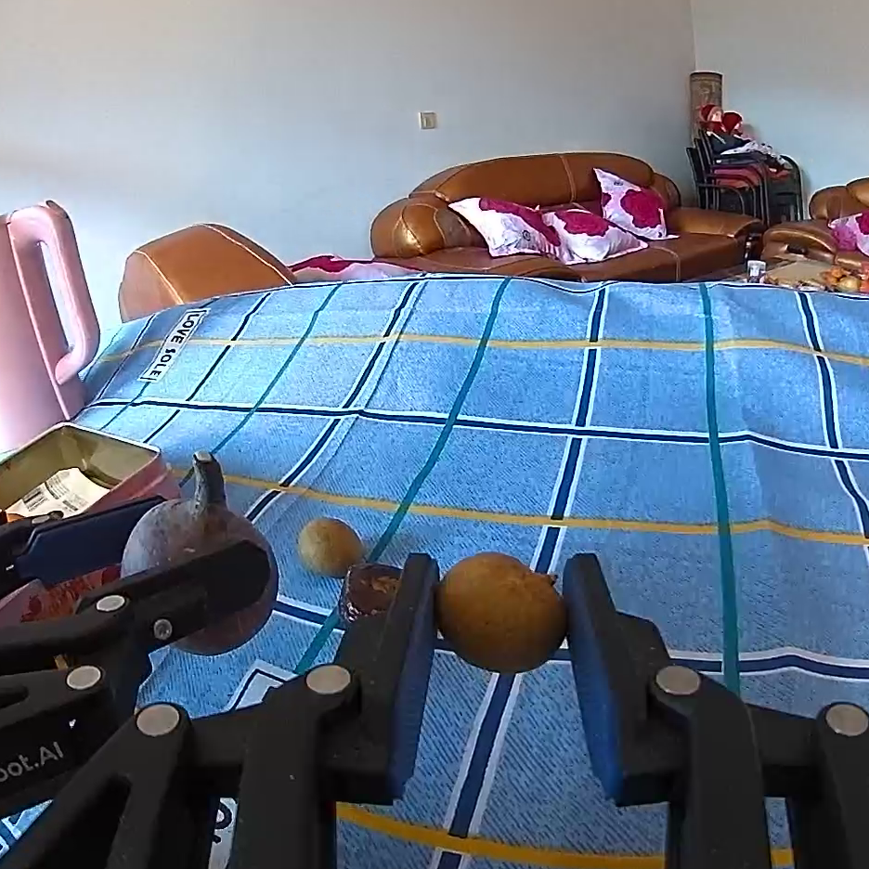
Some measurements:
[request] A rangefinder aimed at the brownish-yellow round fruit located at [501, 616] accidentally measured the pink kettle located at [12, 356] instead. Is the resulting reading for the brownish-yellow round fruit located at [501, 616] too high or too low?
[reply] too high
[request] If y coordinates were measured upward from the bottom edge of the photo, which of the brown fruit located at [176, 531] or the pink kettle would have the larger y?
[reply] the pink kettle
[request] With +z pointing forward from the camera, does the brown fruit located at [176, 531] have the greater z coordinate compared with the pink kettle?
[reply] no
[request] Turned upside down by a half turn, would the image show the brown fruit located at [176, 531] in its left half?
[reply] no
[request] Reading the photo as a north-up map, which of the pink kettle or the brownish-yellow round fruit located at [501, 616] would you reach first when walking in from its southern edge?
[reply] the brownish-yellow round fruit
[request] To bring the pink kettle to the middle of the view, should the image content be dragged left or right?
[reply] right
